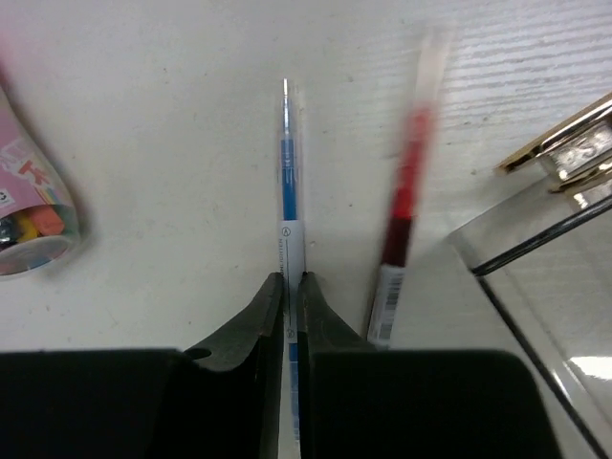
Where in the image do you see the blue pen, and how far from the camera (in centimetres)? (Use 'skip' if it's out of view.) (289, 183), 15 cm
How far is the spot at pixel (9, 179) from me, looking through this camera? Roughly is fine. Estimated at 15 cm.
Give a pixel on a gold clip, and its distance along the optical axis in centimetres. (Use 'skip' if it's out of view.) (564, 148), 9 cm
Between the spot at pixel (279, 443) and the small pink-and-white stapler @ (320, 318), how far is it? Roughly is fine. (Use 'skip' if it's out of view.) skip
